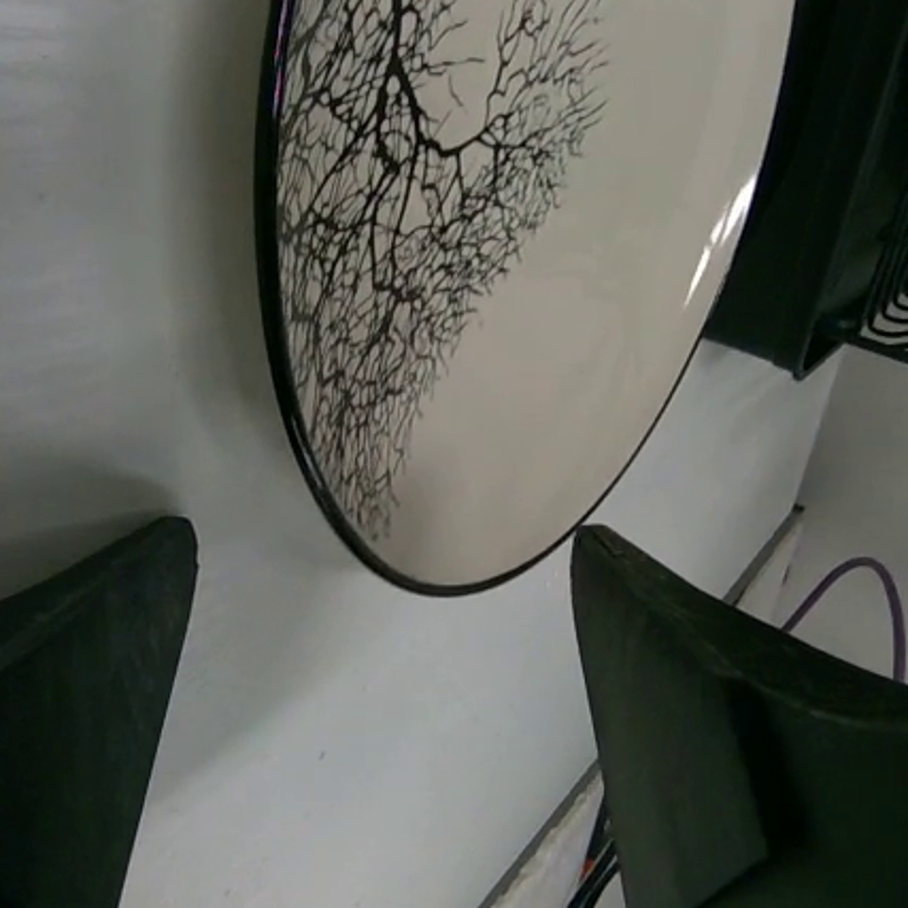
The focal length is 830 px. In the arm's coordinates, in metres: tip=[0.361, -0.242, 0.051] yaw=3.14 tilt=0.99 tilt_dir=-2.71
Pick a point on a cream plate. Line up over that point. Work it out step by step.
Cream plate: pixel (517, 109)
Where the gripper would land: (348, 523)
Gap right in the picture ~ 0.073 m
Gap up in the picture ~ 0.063 m
Picture right, in the arm's axes = (cos(yaw), sin(yaw)) = (cos(3.14), sin(3.14)) = (-1.000, 0.002)
Picture up, in the arm's axes = (-sin(yaw), cos(yaw)) = (-0.002, -1.000)
Move = gap right * picture right + gap up * picture up = 0.073 * (-1.000, 0.002) + 0.063 * (-0.002, -1.000) = (-0.073, -0.063) m
Target = tip + move = (0.361, -0.242) + (-0.073, -0.063) = (0.288, -0.305) m
Length of the move = sqrt((-0.073)**2 + (-0.063)**2) = 0.096 m
Already lined up (within 0.02 m)? 0.096 >= 0.02, so no
